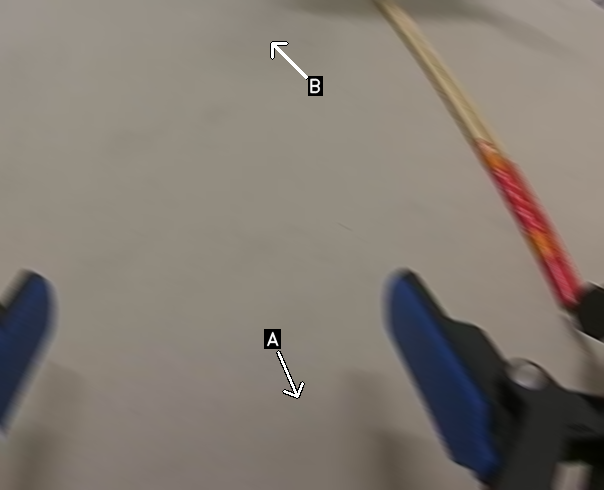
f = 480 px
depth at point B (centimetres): 24.7
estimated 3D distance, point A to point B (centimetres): 19.0
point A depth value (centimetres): 14.1
